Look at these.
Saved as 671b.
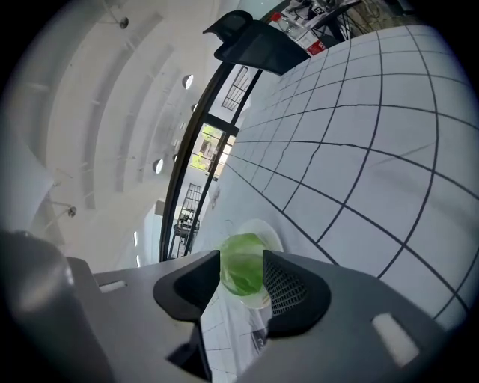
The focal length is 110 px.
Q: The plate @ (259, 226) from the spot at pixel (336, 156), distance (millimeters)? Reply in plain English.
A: A straight line from the plate @ (259, 226) to the spot at pixel (336, 156) would be 160 mm long.
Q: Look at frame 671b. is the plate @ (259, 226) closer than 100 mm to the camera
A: No
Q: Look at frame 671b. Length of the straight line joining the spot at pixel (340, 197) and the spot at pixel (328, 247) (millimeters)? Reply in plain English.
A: Measured in 3D, the distance from the spot at pixel (340, 197) to the spot at pixel (328, 247) is 54 mm.
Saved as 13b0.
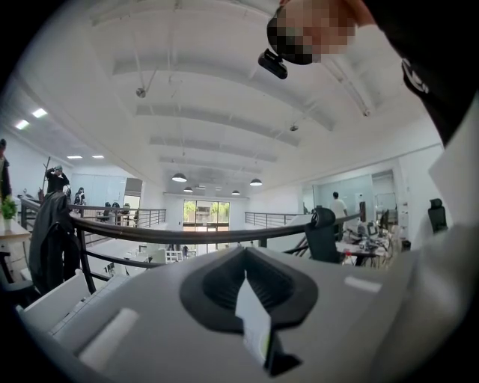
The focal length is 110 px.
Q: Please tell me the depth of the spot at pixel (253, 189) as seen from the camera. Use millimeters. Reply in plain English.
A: Relative to the camera, the spot at pixel (253, 189) sits at a depth of 6463 mm.
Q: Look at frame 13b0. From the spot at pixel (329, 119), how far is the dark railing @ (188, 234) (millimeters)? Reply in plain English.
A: Taking depth into account, the spot at pixel (329, 119) and the dark railing @ (188, 234) are 4064 mm apart.
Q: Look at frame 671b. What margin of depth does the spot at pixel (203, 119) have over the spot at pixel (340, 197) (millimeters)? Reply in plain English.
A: The difference in camera distance, the spot at pixel (203, 119) minus the spot at pixel (340, 197), is 473 mm.
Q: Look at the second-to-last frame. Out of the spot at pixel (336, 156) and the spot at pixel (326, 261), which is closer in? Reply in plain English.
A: In the comparison between the spot at pixel (336, 156) and the spot at pixel (326, 261), the closer to the camera is the spot at pixel (326, 261).
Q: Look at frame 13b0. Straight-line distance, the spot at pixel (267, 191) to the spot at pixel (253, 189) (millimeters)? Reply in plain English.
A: The spot at pixel (267, 191) and the spot at pixel (253, 189) sit about 948 mm from each other.
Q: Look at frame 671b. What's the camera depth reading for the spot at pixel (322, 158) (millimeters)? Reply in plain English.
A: The camera's distance to the spot at pixel (322, 158) comes out to 127 mm.
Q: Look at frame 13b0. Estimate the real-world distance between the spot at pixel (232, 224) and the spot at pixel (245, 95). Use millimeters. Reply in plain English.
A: A straight line from the spot at pixel (232, 224) to the spot at pixel (245, 95) would be 5548 mm long.
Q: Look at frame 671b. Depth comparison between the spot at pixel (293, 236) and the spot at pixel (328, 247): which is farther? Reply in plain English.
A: Measured from the camera, the farther of the spot at pixel (293, 236) and the spot at pixel (328, 247) is the spot at pixel (293, 236).
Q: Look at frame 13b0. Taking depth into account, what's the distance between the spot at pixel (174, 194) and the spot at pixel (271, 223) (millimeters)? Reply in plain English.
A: The estimated distance from the spot at pixel (271, 223) to the spot at pixel (174, 194) is 5224 mm.
